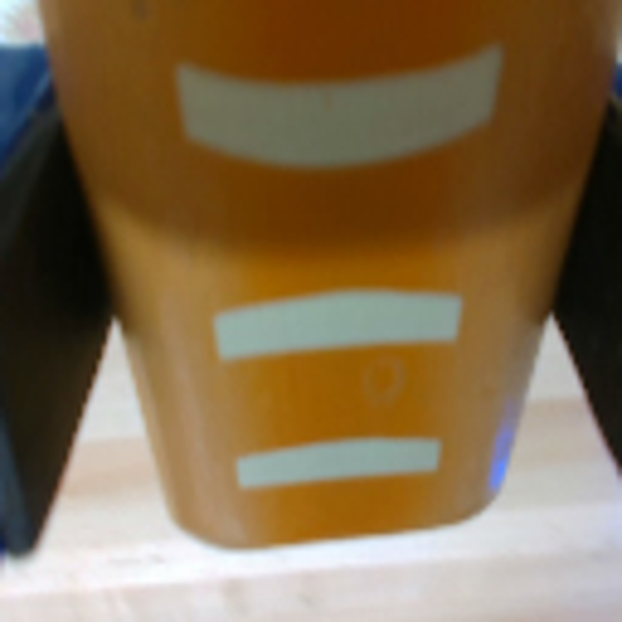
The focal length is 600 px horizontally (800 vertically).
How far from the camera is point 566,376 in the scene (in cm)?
33.2

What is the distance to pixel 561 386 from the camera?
0.33m

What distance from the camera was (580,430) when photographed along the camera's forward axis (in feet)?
1.15
